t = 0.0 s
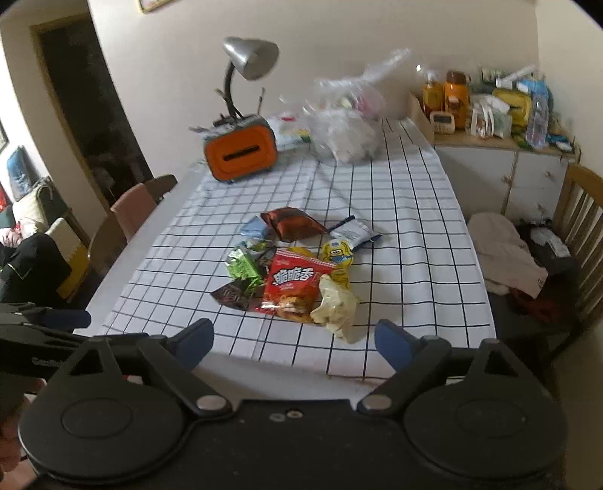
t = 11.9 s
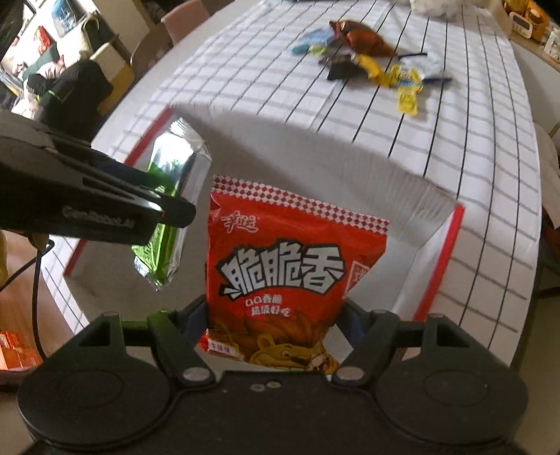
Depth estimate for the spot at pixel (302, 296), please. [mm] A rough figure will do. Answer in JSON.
{"result_mm": 112}
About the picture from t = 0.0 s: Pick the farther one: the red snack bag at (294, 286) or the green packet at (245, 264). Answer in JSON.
{"result": "green packet"}
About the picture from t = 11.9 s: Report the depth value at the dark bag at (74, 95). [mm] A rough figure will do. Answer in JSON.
{"result_mm": 1104}
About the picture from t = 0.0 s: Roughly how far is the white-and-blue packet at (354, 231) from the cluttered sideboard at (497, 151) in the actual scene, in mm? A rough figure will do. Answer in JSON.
{"result_mm": 592}
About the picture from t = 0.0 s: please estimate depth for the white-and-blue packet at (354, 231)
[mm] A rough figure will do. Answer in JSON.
{"result_mm": 487}
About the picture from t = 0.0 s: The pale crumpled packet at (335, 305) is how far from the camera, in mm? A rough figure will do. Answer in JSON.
{"result_mm": 343}
